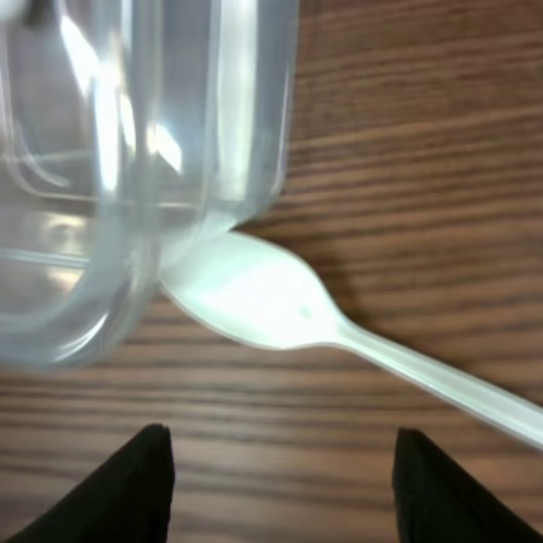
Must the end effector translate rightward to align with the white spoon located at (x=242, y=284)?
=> No.
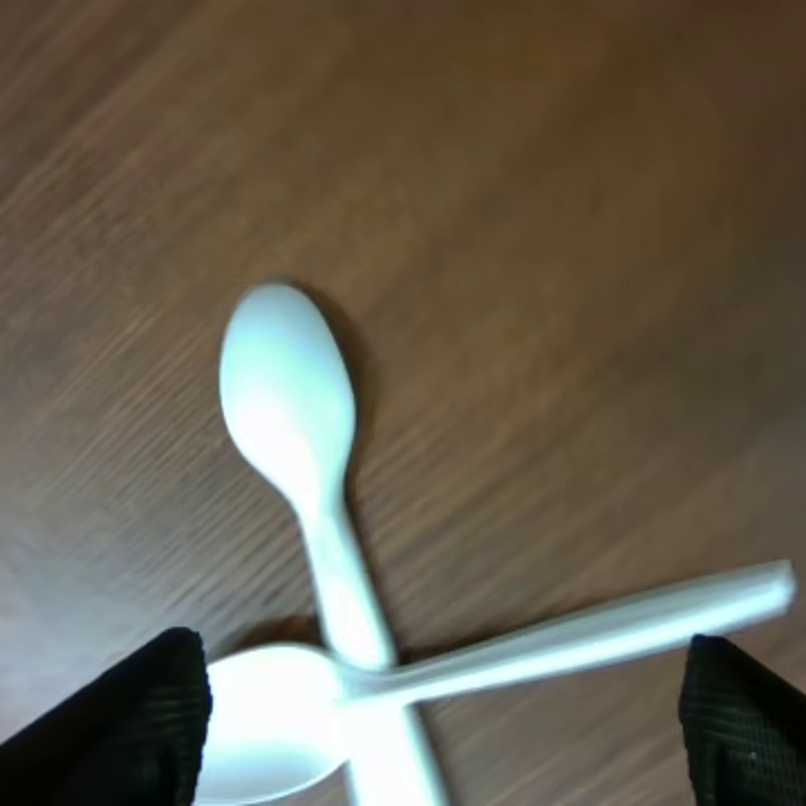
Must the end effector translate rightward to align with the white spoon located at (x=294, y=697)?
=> No.
